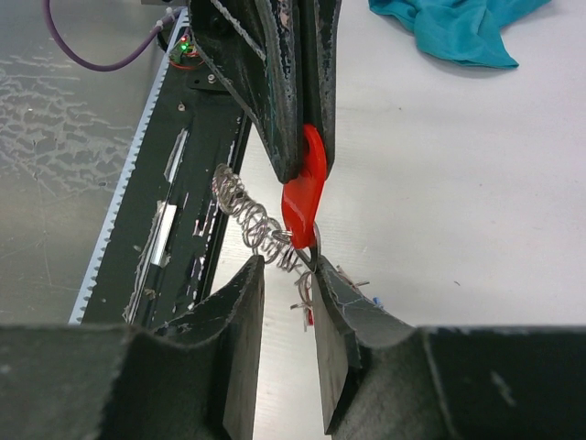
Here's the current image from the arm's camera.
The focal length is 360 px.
- In this picture, how far from the camera is the red tag seen at (305, 190)? A rough figure will do.
- about 4 in
- Checking: how far is the point at (290, 211) from the point at (365, 102)? A rough figure will do.
- about 14 in
- Tell me the distance from the viewpoint to the point at (327, 284). A rough figure will do.
- about 4 in
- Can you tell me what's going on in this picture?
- Two dark gripper fingers in the foreground reach toward a red item with a metal ring and a coiled wire, while another black gripper holds the red item from above a white table.
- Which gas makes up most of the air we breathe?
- Nitrogen.
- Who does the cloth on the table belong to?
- The photo doesn't show who owns the cloth.
